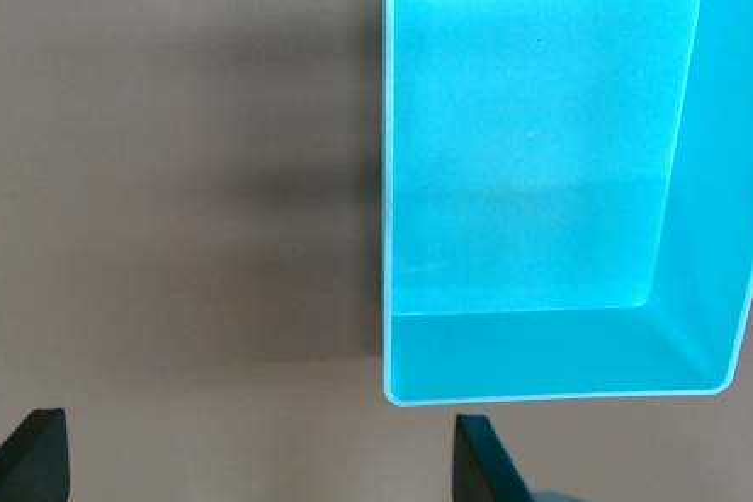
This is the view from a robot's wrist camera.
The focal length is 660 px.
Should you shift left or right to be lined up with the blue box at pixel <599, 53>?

right

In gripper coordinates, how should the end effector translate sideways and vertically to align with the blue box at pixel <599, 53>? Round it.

0.22 m to the right; 0.12 m up

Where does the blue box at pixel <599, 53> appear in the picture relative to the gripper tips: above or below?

above

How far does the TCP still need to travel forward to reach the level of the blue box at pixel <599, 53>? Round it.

0.32 m

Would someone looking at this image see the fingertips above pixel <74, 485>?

yes

